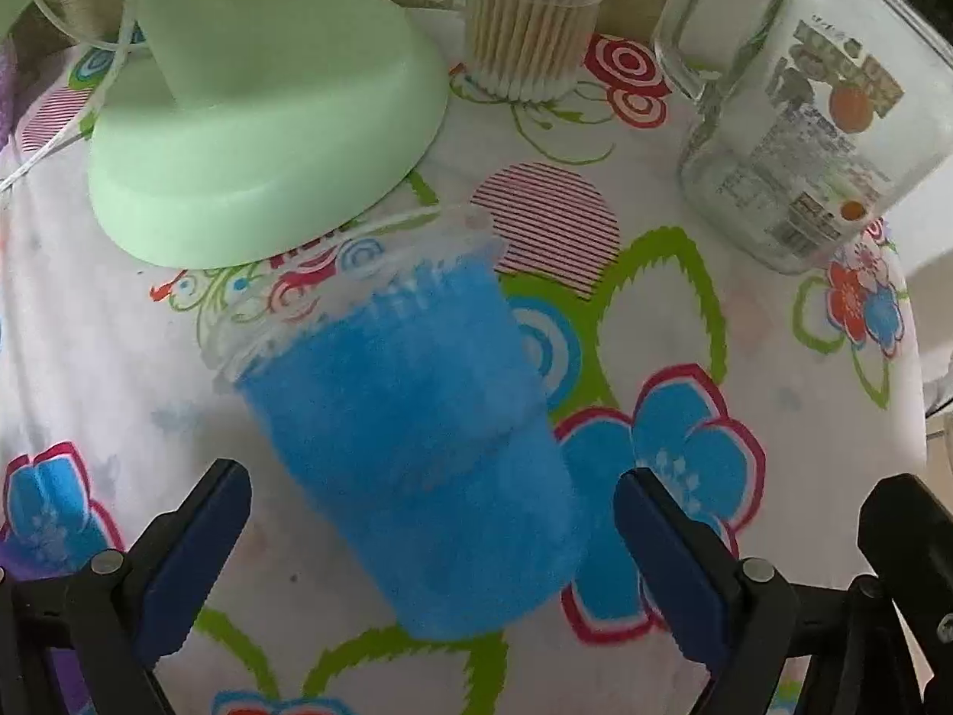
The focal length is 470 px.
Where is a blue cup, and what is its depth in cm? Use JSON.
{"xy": [401, 399], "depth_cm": 8.0}
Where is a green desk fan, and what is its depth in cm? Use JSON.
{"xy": [273, 108], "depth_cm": 15.5}
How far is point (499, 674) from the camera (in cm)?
11.4
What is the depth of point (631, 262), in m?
0.157
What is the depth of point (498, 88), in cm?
18.1
